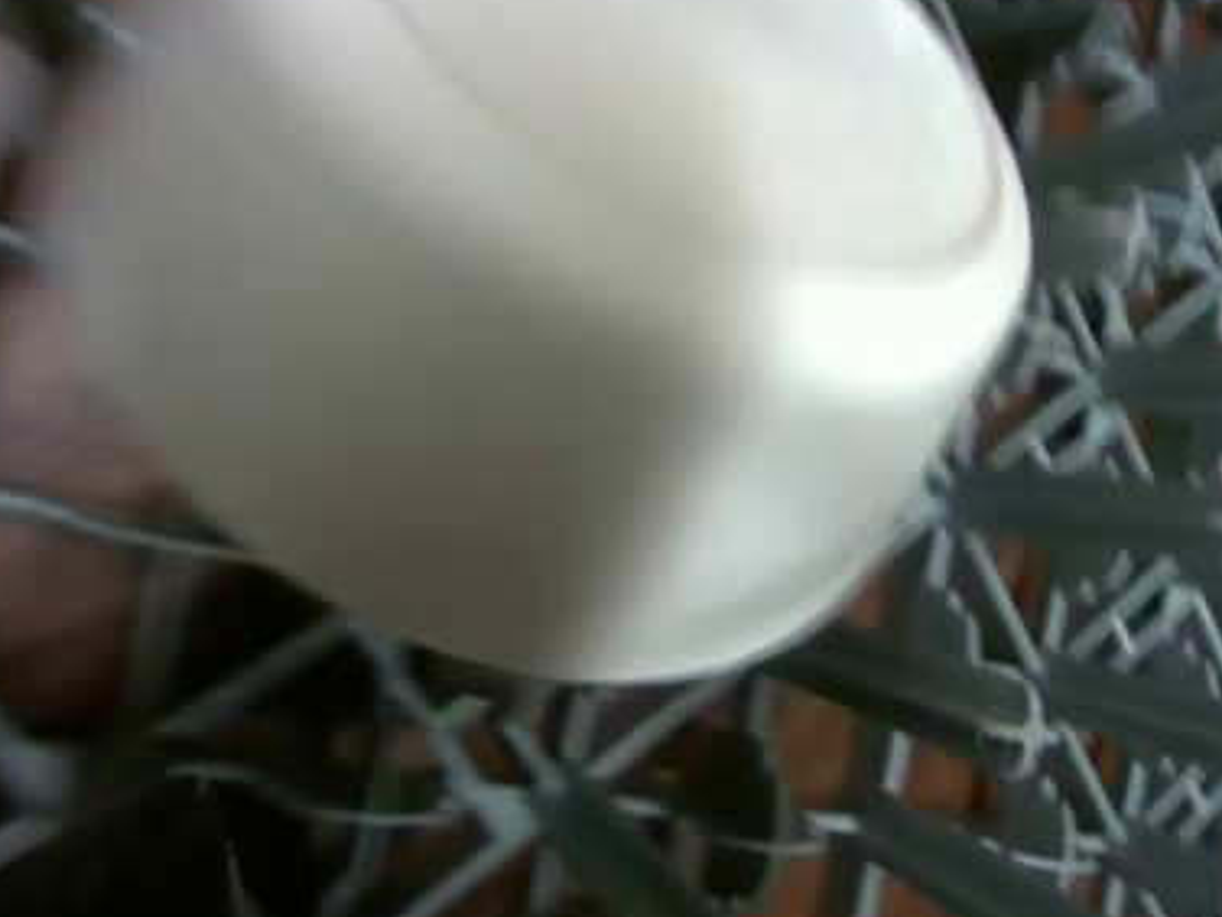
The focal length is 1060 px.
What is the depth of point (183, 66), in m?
0.092
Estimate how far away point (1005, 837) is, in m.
0.242
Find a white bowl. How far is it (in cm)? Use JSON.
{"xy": [547, 212], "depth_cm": 8.7}
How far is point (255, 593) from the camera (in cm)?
17.8
